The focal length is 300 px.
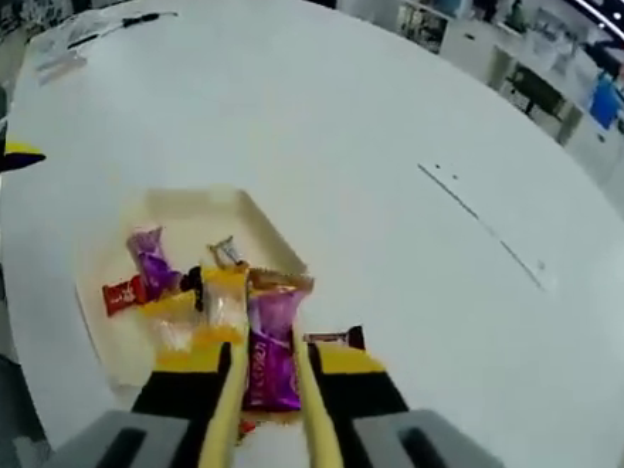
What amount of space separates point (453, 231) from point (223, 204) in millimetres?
288

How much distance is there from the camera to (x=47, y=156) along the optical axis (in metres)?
0.32

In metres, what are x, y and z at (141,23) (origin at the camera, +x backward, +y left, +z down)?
(-0.704, 0.563, -0.721)

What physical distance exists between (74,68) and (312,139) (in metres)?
0.66

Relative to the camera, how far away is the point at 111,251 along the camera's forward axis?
0.25m

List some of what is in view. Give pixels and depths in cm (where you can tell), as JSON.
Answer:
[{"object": "tray", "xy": [193, 213], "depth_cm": 30.2}, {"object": "purple snack", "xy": [275, 362]}]

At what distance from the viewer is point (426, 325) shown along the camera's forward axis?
0.28 metres

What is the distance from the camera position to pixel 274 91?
487 mm

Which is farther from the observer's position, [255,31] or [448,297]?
[255,31]

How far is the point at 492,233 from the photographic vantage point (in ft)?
1.23

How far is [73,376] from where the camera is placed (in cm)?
18.6

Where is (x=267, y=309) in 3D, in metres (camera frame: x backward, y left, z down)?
(-0.155, 0.023, 0.041)

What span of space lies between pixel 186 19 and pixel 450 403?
1140 mm

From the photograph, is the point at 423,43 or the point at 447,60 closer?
the point at 447,60

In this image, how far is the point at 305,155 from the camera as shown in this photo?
0.40 meters

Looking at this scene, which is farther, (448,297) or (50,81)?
(50,81)

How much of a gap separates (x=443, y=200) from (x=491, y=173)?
162 millimetres

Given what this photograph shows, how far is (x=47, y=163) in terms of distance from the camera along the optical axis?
12.35 inches
